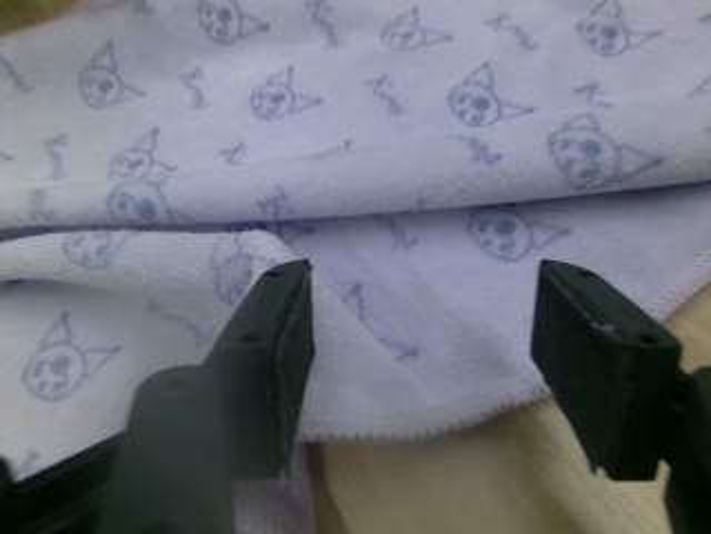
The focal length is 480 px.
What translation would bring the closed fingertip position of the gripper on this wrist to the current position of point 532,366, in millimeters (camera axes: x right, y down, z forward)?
(32, 20, 15)

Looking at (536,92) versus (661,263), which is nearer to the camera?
(661,263)

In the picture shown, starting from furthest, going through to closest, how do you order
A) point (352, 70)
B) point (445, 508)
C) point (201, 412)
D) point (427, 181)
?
point (352, 70) > point (427, 181) > point (445, 508) > point (201, 412)

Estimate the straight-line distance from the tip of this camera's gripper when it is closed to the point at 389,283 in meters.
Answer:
0.050

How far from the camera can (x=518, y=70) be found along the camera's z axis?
0.606 feet

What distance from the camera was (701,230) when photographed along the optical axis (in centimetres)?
14.3

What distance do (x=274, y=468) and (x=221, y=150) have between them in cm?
15.0

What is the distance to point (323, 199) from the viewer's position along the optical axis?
0.539 feet

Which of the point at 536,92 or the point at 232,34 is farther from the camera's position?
the point at 232,34

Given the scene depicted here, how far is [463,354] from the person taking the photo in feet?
0.451

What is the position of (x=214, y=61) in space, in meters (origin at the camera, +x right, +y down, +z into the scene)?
(-0.064, -0.093, 0.222)

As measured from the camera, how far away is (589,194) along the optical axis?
16.1 centimetres

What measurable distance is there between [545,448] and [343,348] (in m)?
0.060

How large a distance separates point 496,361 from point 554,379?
0.041 meters

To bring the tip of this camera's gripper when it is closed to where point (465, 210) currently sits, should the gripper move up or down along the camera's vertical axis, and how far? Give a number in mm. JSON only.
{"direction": "up", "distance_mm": 26}

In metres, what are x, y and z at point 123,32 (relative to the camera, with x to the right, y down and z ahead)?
(-0.108, -0.109, 0.230)

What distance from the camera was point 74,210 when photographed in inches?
7.11

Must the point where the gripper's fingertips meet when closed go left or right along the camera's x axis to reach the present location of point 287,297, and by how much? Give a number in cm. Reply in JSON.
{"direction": "left", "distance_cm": 2.7}

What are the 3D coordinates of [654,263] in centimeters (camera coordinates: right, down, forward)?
(9.1, -0.1, 14.1)

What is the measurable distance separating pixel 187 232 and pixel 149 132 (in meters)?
0.060

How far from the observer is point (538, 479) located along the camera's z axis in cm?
12.7

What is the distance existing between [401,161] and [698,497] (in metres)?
0.122

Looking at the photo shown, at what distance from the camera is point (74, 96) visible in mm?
229

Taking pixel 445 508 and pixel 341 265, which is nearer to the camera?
pixel 445 508

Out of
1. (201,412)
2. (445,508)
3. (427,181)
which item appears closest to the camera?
(201,412)

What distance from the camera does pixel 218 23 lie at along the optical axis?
0.225 meters

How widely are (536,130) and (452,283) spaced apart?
5.7 cm
